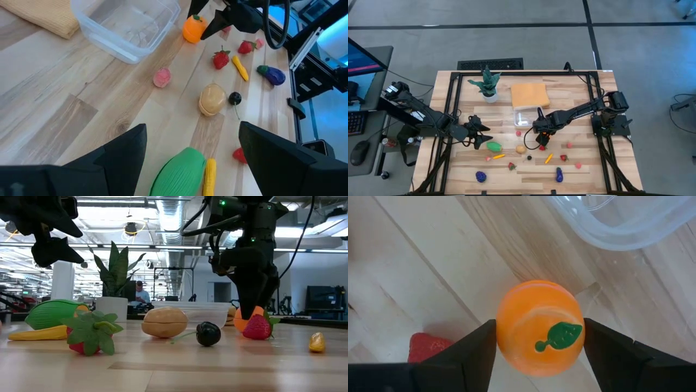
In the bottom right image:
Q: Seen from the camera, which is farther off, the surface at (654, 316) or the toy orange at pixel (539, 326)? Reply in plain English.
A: Looks like the surface at (654, 316).
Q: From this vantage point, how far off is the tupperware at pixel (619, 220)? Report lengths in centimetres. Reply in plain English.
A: The depth is 11.3 centimetres.
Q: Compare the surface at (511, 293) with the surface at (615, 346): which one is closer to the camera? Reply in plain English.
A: Pretty sure it's the surface at (615, 346).
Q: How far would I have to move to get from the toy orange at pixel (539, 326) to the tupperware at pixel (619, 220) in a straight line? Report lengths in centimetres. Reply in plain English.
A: roughly 8.8 centimetres
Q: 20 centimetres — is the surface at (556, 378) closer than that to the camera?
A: Yes.
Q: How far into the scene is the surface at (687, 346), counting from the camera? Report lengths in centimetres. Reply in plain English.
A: Roughly 13.1 centimetres from the viewpoint.
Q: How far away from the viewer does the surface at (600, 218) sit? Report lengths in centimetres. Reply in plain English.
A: Somewhere near 11.4 centimetres.
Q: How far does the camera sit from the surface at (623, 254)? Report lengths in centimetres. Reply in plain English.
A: Somewhere near 11.8 centimetres.
